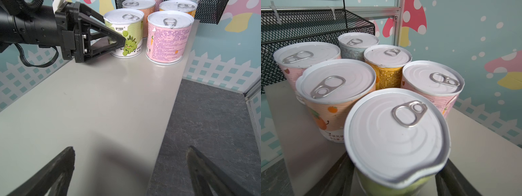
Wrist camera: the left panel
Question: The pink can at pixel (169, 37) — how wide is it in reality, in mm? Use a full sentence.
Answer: For the pink can at pixel (169, 37), the width is 66 millimeters.

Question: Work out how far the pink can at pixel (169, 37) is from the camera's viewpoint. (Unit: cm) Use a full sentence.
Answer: The distance between the lens and the pink can at pixel (169, 37) is 17.9 centimeters.

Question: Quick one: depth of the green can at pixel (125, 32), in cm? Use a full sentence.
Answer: Relative to the camera, the green can at pixel (125, 32) sits at a depth of 20.2 centimeters.

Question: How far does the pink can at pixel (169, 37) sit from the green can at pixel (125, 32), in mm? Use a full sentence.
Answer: The green can at pixel (125, 32) and the pink can at pixel (169, 37) are 75 millimeters apart.

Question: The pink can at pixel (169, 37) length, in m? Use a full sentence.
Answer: Physically, the pink can at pixel (169, 37) is about 0.095 meters in length.

